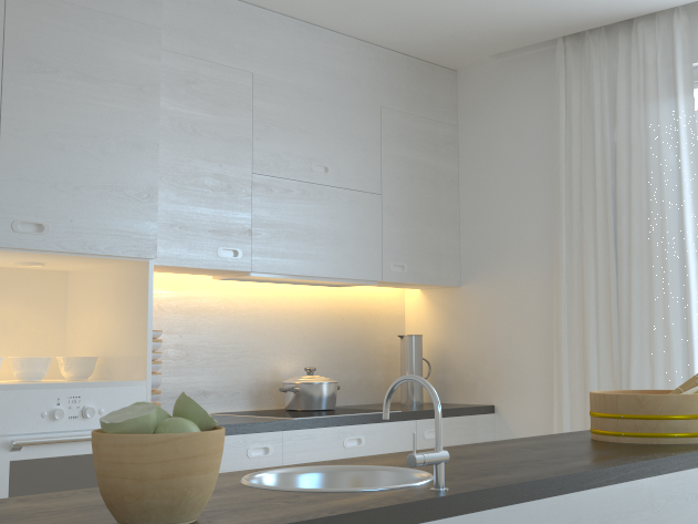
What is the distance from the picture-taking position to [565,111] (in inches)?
182

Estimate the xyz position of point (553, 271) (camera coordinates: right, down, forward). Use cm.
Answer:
(98, 5, 469)

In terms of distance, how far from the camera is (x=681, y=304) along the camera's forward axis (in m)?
4.18

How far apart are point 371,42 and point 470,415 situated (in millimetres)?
1867

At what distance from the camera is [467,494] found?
6.01 ft

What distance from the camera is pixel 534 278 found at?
187 inches

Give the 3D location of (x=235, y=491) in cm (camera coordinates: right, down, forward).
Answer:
(-22, 43, 188)

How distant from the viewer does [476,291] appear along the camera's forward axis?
16.4 ft

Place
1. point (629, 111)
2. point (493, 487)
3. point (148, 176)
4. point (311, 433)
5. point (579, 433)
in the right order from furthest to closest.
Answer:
1. point (629, 111)
2. point (311, 433)
3. point (148, 176)
4. point (579, 433)
5. point (493, 487)

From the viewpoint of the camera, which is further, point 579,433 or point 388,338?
point 388,338

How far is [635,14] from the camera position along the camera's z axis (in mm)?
4316

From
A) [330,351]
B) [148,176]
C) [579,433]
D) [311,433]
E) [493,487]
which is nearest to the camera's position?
[493,487]

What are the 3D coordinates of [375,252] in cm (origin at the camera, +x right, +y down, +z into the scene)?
(13, -5, 464)

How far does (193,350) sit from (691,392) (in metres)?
2.22

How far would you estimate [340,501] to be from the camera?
174cm

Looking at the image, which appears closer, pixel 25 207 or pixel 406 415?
pixel 25 207

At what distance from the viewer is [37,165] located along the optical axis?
3219 millimetres

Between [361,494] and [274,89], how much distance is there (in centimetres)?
273

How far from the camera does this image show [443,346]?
5.14 metres

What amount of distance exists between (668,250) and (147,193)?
86.9 inches

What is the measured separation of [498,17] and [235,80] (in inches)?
48.1

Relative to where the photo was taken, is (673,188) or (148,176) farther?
(673,188)

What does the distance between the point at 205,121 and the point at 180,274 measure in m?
0.73
